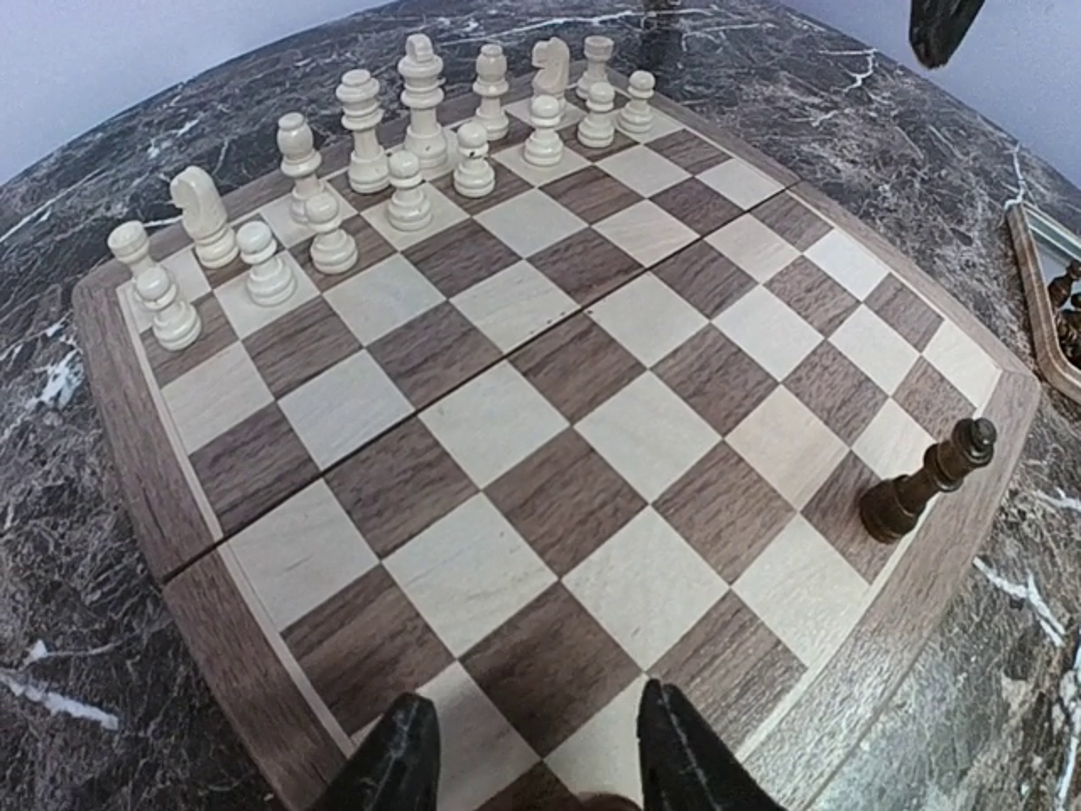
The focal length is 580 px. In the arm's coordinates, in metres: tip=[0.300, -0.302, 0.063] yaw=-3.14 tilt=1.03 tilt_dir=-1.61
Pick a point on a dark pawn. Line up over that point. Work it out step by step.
Dark pawn: at (890, 507)
Going straight down, the gripper lands at: (532, 724)
Gap right in the picture ≈ 0.097 m
Gap up in the picture ≈ 0.045 m
Picture right, in the arm's axes = (cos(yaw), sin(yaw)) = (cos(-3.14), sin(-3.14)) = (-1.000, -0.002)
Picture up, in the arm's axes = (-sin(yaw), cos(yaw)) = (0.002, -1.000)
Move = gap right × picture right + gap up × picture up = 0.097 × (-1.000, -0.002) + 0.045 × (0.002, -1.000) = (-0.097, -0.045) m
New position = tip + move = (0.300, -0.302) + (-0.097, -0.045) = (0.203, -0.347) m
Distance to move = √((-0.097)² + (-0.045)²) = 0.107 m
Lined up before moving (within 0.02 m)? 0.107 ≥ 0.02, so no
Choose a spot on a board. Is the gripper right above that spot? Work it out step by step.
Board: at (534, 463)
Going straight down, the gripper lands at: (532, 724)
Gap right in the picture ≈ 0.001 m
Gap up in the picture ≈ 0.065 m
Picture right, in the arm's axes = (cos(yaw), sin(yaw)) = (cos(-3.14), sin(-3.14)) = (-1.000, -0.002)
Picture up, in the arm's axes = (-sin(yaw), cos(yaw)) = (0.002, -1.000)
Move = gap right × picture right + gap up × picture up = 0.001 × (-1.000, -0.002) + 0.065 × (0.002, -1.000) = (-0.001, -0.065) m
New position = tip + move = (0.300, -0.302) + (-0.001, -0.065) = (0.299, -0.367) m
Distance to move = √((-0.001)² + (-0.065)²) = 0.065 m
Lined up (within 0.02 m)? 0.065 ≥ 0.02, so no
